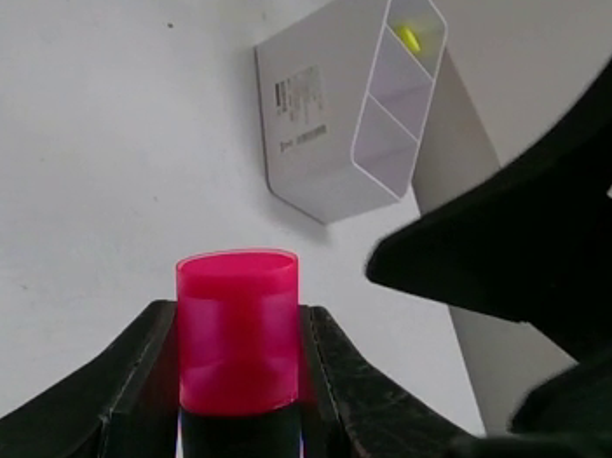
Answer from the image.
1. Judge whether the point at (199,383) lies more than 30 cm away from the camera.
no
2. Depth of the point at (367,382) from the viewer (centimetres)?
Approximately 10 cm.
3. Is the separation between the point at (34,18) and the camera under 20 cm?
no
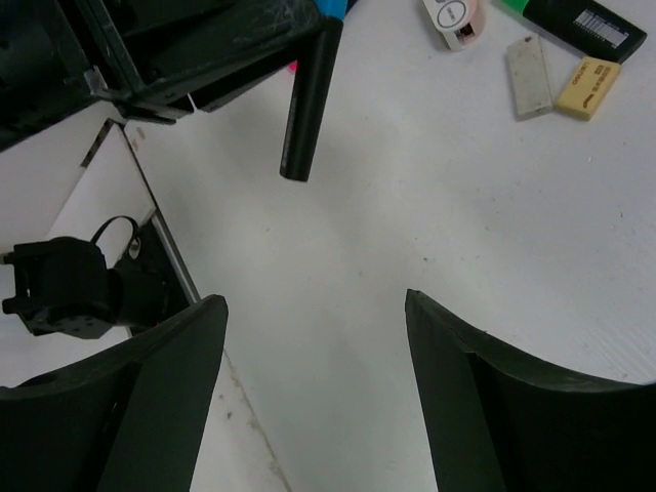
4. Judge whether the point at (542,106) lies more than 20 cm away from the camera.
yes
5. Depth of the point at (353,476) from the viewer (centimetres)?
Approximately 31 cm.
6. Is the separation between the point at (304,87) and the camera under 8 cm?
no
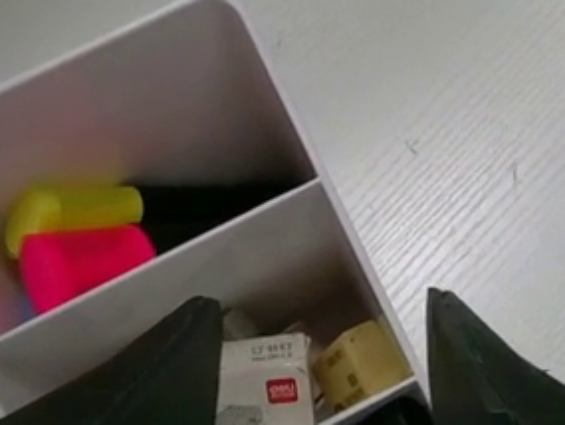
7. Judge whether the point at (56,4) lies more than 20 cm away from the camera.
yes
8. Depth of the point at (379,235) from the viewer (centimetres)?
Approximately 30 cm.
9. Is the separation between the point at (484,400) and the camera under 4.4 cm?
no
